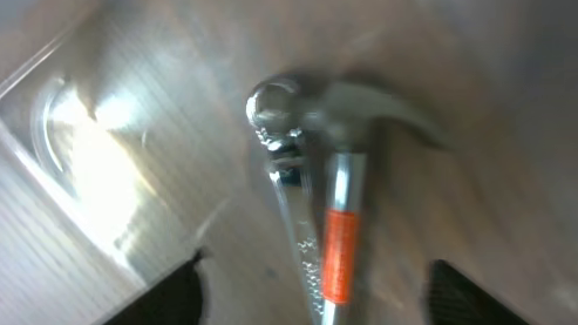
**Question:** By how much does the camera's distance to point column 403, row 256 exceed its distance to point column 512, row 41?
a: 24 mm
b: 44 mm
**Answer:** a

**Question:** Now determine: point column 31, row 221 or point column 561, row 27, which is farther from the camera?
a: point column 561, row 27
b: point column 31, row 221
**Answer:** b

**Question:** How far is point column 541, row 112 from where the picture was taken?
a: 248 mm
b: 138 mm
**Answer:** b

**Question:** What's the distance from my viewpoint to point column 407, row 168?
a: 213 mm
b: 309 mm
c: 146 mm
d: 450 mm
**Answer:** c

**Question:** I want to know how far point column 407, row 168 is from point column 512, row 41.
a: 163 mm
b: 60 mm
c: 99 mm
**Answer:** b

**Question:** I want to know how far point column 413, row 99 is from the camera.
a: 75 mm
b: 139 mm
c: 257 mm
d: 41 mm
**Answer:** b

**Question:** Find the distance between point column 561, row 27 and point column 403, row 256.
a: 105 mm
b: 66 mm
**Answer:** a

